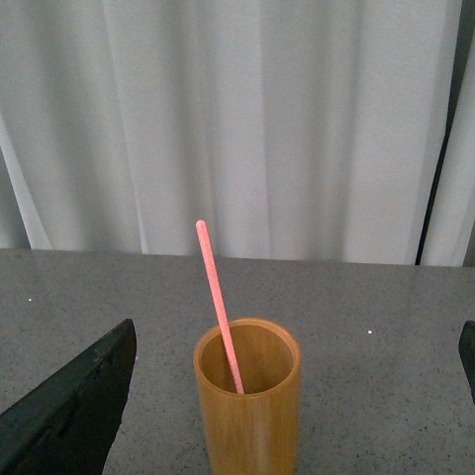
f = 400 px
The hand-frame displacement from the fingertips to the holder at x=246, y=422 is 0.6 in to the left, 6.7 in down and 3.7 in forward.
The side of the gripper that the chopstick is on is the left.
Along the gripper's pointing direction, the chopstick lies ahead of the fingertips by 6.8 in.
